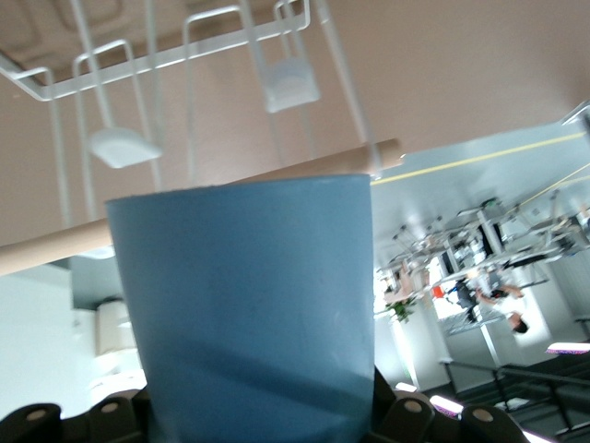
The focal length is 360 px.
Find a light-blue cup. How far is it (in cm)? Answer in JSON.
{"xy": [246, 279], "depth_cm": 7.6}
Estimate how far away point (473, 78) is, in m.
0.44
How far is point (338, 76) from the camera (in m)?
0.36
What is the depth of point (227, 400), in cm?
8.1
